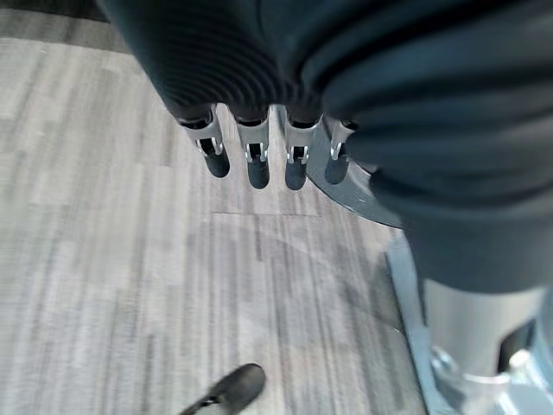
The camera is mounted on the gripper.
### Depth reading at point (227, 385)?
A. 50.2 cm
B. 6.1 cm
C. 24.8 cm
D. 12.3 cm
A

### Based on this photo, what's the distance between point (182, 69) and point (15, 87)?
A. 96.0 cm
B. 47.2 cm
C. 11.4 cm
D. 23.2 cm
A

### Which of these is closer to the viewer: point (416, 233) or point (197, 366)?
A. point (197, 366)
B. point (416, 233)
B

### For point (15, 87) and point (182, 69), whose distance to the camera is larger?
A. point (15, 87)
B. point (182, 69)
A

### Where along the depth axis is point (434, 259), counting from the camera?
A. 6.8 cm
B. 11.0 cm
A

### Is point (17, 275) at less than 25 cm from the camera?
A. Yes
B. No
B

